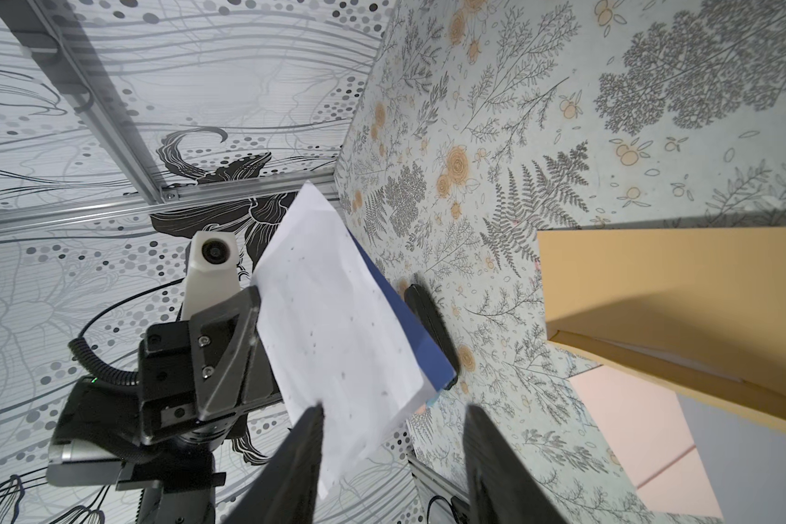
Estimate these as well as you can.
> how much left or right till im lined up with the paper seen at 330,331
3.1 cm left
